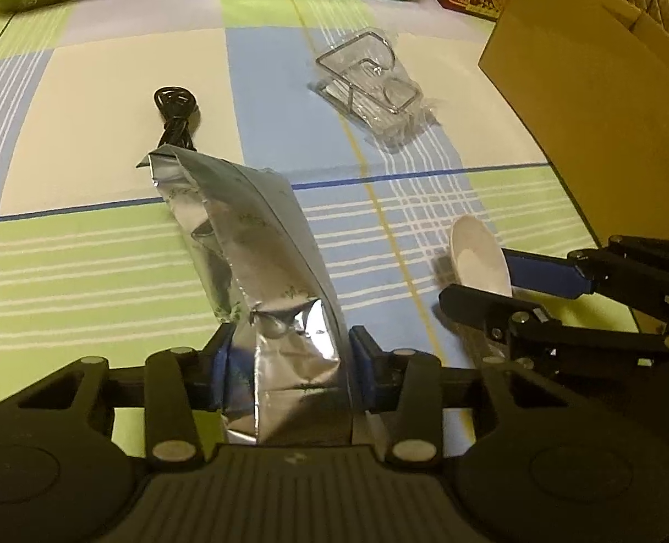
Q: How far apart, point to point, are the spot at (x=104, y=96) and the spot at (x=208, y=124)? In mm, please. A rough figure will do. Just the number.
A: 79
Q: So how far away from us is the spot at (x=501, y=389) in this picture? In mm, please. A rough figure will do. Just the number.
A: 82
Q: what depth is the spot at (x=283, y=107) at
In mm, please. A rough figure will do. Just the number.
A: 248
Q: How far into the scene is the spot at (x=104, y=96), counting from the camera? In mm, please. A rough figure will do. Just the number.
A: 220
